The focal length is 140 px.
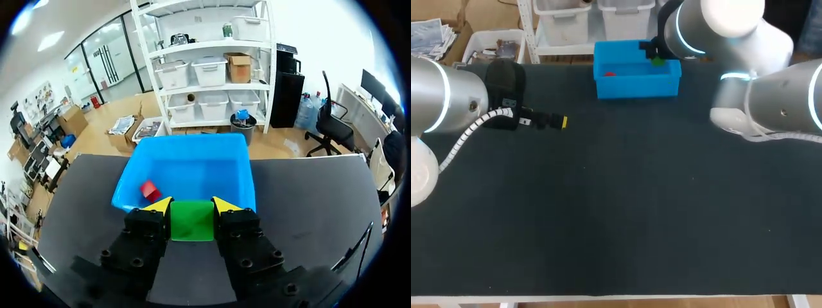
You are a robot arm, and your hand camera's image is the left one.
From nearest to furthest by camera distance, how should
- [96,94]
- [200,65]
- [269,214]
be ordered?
[269,214] → [200,65] → [96,94]

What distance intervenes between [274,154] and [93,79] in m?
4.603

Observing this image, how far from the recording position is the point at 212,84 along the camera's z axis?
42.26 inches

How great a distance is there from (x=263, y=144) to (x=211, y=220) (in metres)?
1.363

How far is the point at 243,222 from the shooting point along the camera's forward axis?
0.069 m

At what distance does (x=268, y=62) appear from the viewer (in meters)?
1.135

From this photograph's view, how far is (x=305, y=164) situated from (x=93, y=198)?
55.0 centimetres

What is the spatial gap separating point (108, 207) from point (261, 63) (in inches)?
67.28

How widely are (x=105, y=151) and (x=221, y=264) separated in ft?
6.399

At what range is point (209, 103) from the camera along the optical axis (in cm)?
127.3

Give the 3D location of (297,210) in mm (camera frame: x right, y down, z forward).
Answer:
(190, 116, 190)

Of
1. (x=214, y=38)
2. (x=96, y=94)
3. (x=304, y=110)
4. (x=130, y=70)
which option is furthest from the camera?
(x=96, y=94)

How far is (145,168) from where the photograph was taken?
0.300m

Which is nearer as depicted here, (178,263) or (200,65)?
(178,263)

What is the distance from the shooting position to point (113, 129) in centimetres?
141.9

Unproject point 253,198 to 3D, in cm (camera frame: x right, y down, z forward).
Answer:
(7.3, 6.5, 16.1)

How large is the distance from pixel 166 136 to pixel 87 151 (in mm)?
2214

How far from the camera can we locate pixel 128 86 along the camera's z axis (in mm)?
3013

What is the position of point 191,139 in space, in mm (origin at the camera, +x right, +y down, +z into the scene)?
(-12, -19, 275)

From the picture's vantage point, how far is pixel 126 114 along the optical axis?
2.245 m

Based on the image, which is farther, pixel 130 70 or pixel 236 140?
pixel 130 70

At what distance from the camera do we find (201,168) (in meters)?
0.296

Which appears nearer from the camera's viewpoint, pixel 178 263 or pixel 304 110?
pixel 178 263
